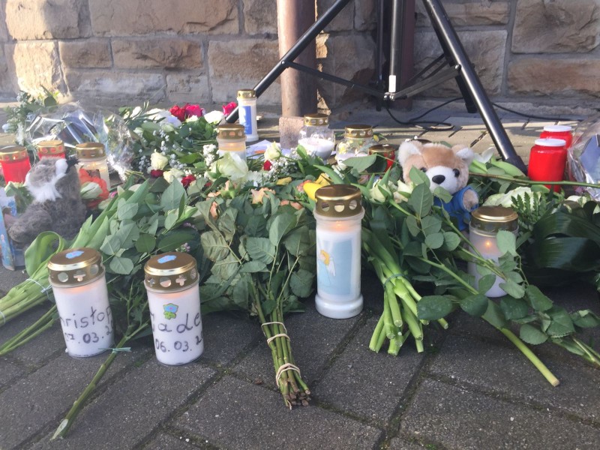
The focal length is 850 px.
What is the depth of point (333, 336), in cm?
130.7
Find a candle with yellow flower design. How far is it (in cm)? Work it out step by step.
Pixel: (339, 250)
Edge pixels: (337, 184), (339, 318)
Apparent size = √((339 − 337)² + (318 − 184)²) = 134 px
Physical size ≈ 20.6 cm
Depth = focal length × physical size ÷ apparent size = 850 × 20.6 ÷ 134 = 130.7 cm
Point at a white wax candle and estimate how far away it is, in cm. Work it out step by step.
Pixel: (176, 325)
Edge pixels: (172, 292), (180, 364)
Apparent size = √((180 − 172)² + (364 − 292)²) = 72 px
Physical size ≈ 10.3 cm
Depth = focal length × physical size ÷ apparent size = 850 × 10.3 ÷ 72 = 121.6 cm
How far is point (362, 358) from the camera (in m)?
1.250
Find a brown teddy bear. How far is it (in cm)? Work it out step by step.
Pixel: (443, 174)
Edge pixels: (412, 140), (474, 208)
Apparent size = √((474 − 412)² + (208 − 140)²) = 92 px
Physical size ≈ 15.6 cm
Depth = focal length × physical size ÷ apparent size = 850 × 15.6 ÷ 92 = 144.1 cm
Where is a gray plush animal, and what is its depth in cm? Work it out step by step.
Pixel: (50, 202)
Edge pixels: (30, 243), (69, 160)
Apparent size = √((69 − 30)² + (243 − 160)²) = 92 px
Physical size ≈ 16.3 cm
Depth = focal length × physical size ÷ apparent size = 850 × 16.3 ÷ 92 = 150.6 cm
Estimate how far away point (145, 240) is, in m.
1.332
